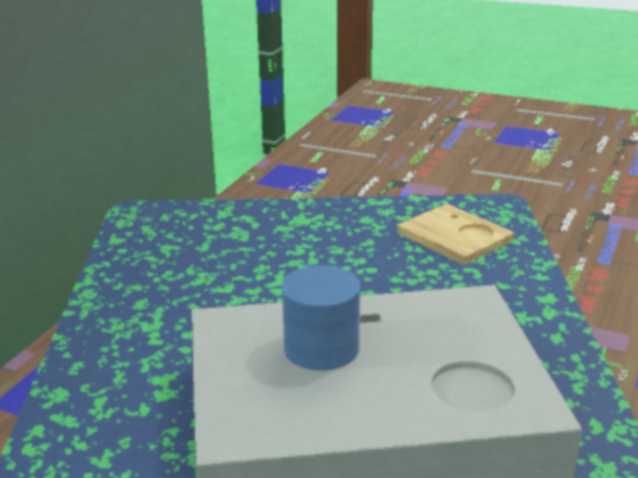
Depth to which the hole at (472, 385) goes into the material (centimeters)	0.5
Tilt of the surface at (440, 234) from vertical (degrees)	89
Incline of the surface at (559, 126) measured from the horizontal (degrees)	0
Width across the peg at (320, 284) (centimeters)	4.8
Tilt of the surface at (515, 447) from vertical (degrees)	0
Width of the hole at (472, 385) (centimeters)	4.9
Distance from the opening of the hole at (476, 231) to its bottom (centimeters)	0.5
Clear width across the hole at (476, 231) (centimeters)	3.1
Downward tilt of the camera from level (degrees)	28
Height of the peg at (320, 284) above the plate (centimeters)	4.7
